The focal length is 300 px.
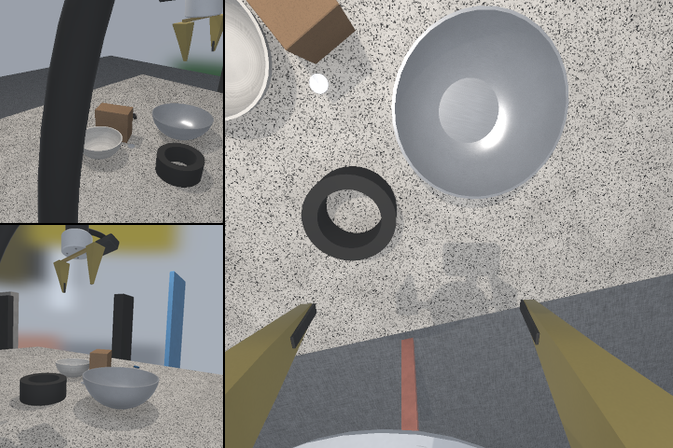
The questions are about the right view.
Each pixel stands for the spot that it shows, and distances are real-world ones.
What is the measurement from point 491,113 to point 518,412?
2247 millimetres

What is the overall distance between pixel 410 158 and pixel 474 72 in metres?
0.133

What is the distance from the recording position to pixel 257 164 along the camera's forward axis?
1.174 ft

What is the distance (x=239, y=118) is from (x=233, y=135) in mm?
22

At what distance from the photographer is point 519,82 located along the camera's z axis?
0.354m

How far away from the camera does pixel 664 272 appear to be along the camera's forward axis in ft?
1.709

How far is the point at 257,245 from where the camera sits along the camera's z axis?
39.7cm

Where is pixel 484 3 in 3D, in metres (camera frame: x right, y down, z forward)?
(0.038, -0.245, 0.334)

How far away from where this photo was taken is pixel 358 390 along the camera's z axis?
5.857ft

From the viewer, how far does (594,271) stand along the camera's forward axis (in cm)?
49.8

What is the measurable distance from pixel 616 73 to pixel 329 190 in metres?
0.381

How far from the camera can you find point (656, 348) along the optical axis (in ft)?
6.598

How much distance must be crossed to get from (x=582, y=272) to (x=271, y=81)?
0.510 m

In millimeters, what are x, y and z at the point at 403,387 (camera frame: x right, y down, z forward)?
(-221, 775, 1398)

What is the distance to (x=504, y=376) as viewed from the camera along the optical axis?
1.914 metres

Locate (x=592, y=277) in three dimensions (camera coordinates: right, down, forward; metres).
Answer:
(0.234, 0.088, 0.502)

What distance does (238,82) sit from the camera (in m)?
0.320
